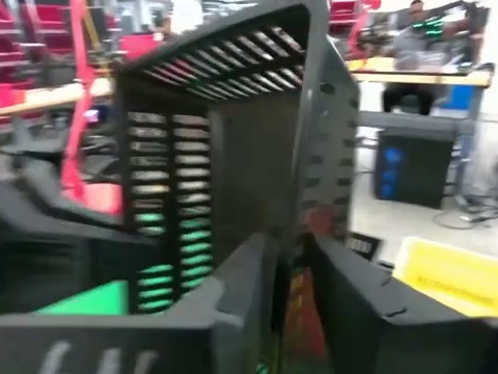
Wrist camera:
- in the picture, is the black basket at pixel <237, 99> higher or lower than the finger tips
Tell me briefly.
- The black basket at pixel <237, 99> is higher in the picture.
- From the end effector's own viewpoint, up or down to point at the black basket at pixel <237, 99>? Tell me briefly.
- Up, in the camera frame.
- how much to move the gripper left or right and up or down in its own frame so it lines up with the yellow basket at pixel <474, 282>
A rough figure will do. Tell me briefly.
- It's 22 centimetres to the right and 16 centimetres down.
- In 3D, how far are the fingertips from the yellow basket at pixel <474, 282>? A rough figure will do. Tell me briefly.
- 34 centimetres.
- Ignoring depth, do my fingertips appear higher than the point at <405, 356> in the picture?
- Yes.
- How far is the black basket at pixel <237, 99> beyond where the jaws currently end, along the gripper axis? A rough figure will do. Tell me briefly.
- 11 centimetres or so.
